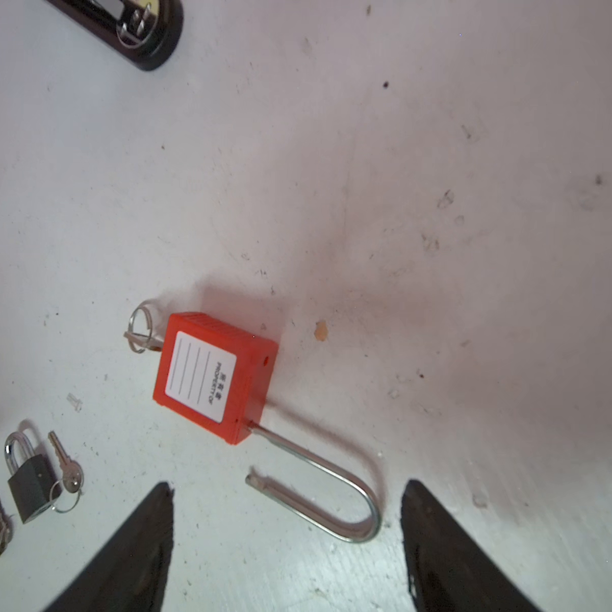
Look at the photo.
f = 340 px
**Is rightward gripper motion going to take it toward the small key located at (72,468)? Reply YES or NO.**
NO

**Which horizontal direction in the frame should the gripper slide to get away from the small black padlock?**
Right

**Moving the gripper 7 inches ahead, are its fingertips left short of the small black padlock? Reply YES or NO.**
NO

**If the gripper moves 7.8 inches forward, will its fingertips overshoot the small key? Reply YES or NO.**
YES

